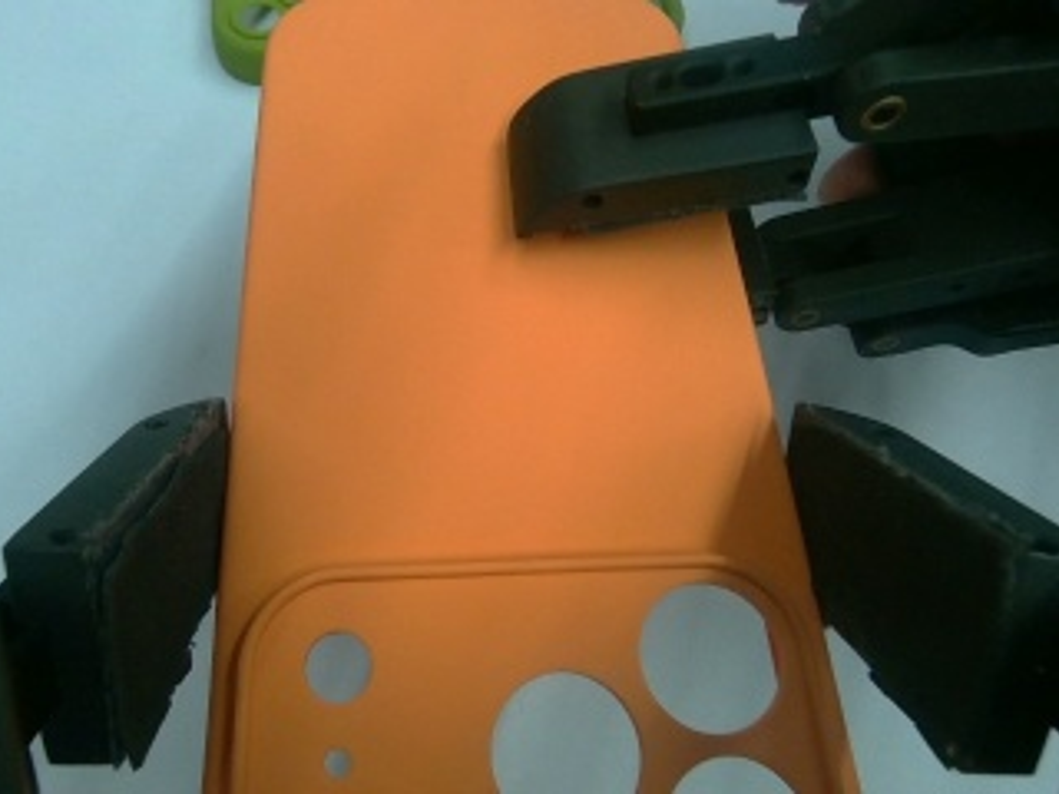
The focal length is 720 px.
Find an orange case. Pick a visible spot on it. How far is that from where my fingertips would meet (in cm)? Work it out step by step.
Where the fingertips would meet: at (508, 438), depth ≈ 11.2 cm
Orange case: at (507, 471), depth ≈ 8.0 cm
Ahead = object depth - fingertip depth = 8.0 - 11.2 = -3.2 cm
Right of the fingertips ≈ -0.3 cm
Down from the fingertips ≈ 0.2 cm
Total distance = √(ahead² + right² + down²) = √((-3.2)² + (-0.3)² + 0.2²) = 3.2 cm
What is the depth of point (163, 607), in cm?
6.7
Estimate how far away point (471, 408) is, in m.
0.083
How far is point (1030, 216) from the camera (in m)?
0.112
